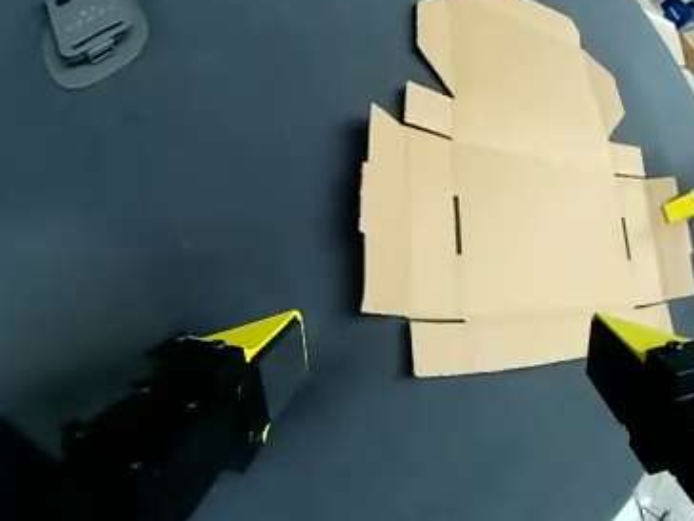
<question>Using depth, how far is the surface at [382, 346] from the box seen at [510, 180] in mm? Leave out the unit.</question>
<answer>170</answer>
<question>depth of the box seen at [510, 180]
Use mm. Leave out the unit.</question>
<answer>301</answer>
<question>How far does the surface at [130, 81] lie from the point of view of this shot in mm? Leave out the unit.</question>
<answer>223</answer>
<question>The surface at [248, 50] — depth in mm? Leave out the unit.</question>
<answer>253</answer>
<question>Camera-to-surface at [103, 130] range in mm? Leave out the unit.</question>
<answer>213</answer>
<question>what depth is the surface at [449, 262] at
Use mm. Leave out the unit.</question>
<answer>268</answer>
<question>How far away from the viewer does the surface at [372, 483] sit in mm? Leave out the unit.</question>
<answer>223</answer>
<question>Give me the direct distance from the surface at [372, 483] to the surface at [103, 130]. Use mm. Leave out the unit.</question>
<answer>266</answer>
